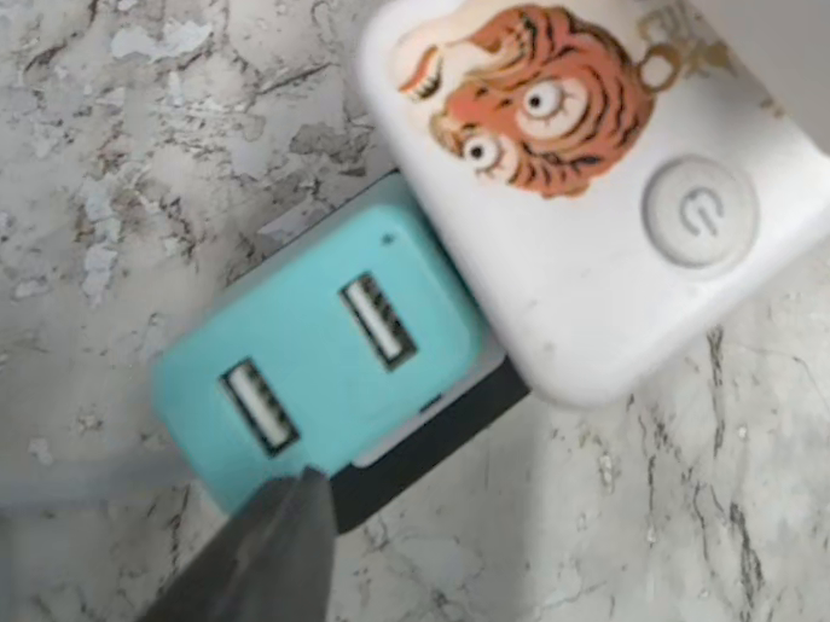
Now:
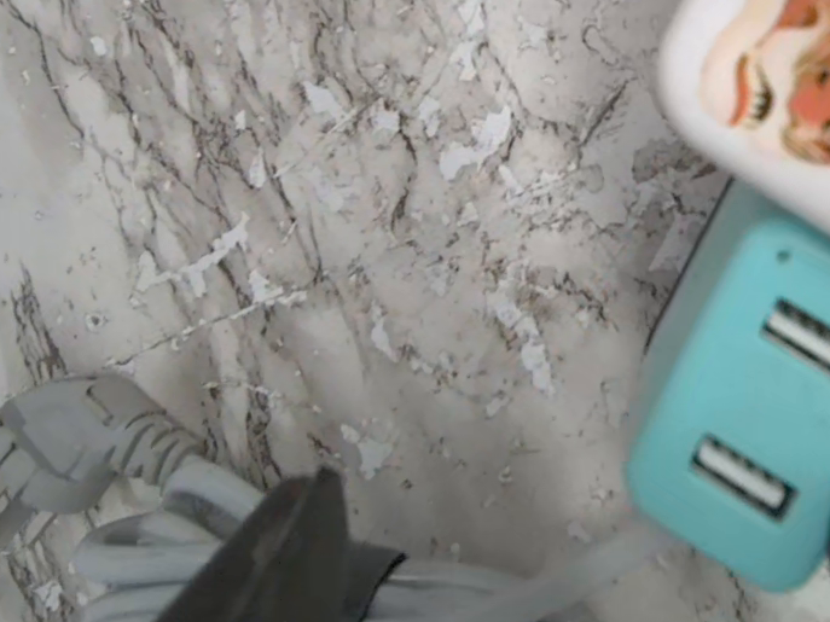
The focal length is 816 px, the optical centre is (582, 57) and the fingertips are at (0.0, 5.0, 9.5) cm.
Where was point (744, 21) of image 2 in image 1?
[448, 22]
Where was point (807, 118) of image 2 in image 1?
[455, 114]
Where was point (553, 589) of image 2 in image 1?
out of view
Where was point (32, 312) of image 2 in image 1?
out of view
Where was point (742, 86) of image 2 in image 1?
[422, 67]
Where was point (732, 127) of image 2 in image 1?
[399, 92]
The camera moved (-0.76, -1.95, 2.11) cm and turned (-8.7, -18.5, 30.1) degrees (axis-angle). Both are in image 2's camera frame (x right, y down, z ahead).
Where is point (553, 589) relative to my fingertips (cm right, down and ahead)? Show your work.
Match in image 1: out of view, so can't triangulate
Estimated depth ≈ 17.4 cm
Right of the camera ≈ -0.6 cm
Down from the camera ≈ 10.6 cm
Offset = (right, down, depth) - fingertips = (-0.6, 10.6, 17.4) - (0.0, 5.0, 9.5) = (-0.6, 5.6, 7.9) cm
Would the fingertips close on that exact spot? no
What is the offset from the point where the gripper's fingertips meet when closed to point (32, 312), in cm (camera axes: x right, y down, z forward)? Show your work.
Match in image 1: out of view, so can't triangulate
Estimated depth ≈ 24.9 cm
Right of the camera ≈ -16.9 cm
Down from the camera ≈ 7.3 cm
Offset = (right, down, depth) - fingertips = (-16.9, 7.3, 24.9) - (0.0, 5.0, 9.5) = (-16.9, 2.3, 15.4) cm
Would the fingertips close on that exact spot? no
